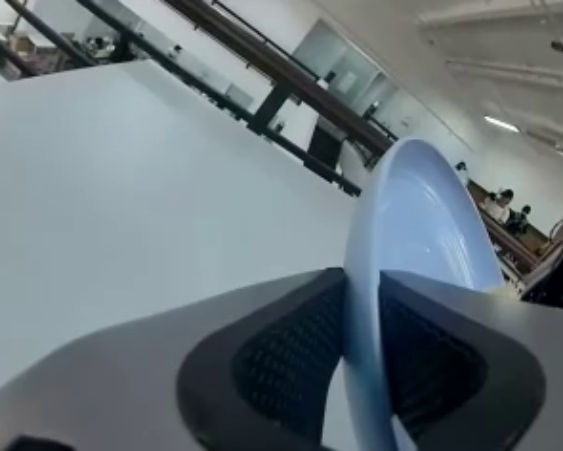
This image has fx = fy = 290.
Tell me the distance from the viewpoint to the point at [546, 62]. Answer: 289.0 centimeters.
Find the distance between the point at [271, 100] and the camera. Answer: 92.0 centimeters.
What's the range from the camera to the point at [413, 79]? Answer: 594.4 centimeters.
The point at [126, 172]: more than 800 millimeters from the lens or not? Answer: No.
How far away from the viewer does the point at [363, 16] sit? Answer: 516.9 centimeters.
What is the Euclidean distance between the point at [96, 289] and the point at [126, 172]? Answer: 20.2 centimeters.
